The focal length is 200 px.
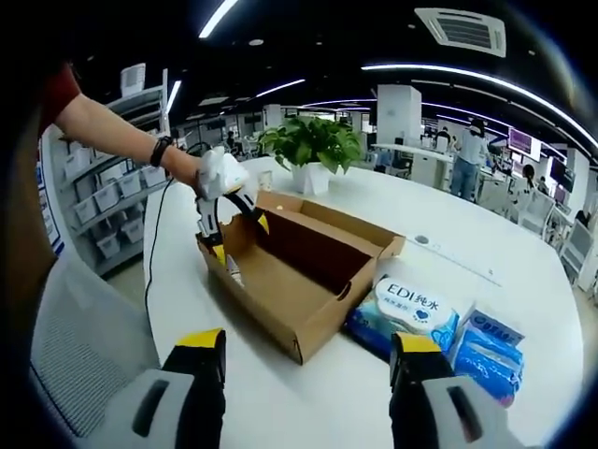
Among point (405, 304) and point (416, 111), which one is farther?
point (416, 111)

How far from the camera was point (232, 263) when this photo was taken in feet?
1.12

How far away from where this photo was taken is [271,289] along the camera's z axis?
0.33m

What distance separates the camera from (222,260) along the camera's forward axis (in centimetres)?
32.8

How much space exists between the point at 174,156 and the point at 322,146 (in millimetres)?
490

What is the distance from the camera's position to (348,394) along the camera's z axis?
0.18 metres

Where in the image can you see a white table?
[523, 309]

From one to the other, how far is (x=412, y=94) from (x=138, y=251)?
20.700ft

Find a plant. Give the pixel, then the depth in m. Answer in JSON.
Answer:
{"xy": [308, 145], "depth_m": 0.590}

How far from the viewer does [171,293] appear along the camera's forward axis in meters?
0.32

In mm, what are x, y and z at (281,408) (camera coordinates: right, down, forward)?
(-30, 192, 166)

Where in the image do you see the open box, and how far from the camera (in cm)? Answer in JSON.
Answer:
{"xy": [291, 271], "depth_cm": 37.0}

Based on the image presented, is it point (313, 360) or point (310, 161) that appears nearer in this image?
point (313, 360)

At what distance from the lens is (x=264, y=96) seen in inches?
203.08

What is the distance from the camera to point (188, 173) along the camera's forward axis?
0.28 m

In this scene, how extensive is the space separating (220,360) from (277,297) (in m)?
0.24

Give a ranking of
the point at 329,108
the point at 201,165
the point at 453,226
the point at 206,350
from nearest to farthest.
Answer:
the point at 206,350 < the point at 201,165 < the point at 453,226 < the point at 329,108

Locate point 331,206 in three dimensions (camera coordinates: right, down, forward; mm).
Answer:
(78, -116, 639)

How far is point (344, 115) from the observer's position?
5.39m

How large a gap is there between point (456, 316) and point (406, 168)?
4.28 m
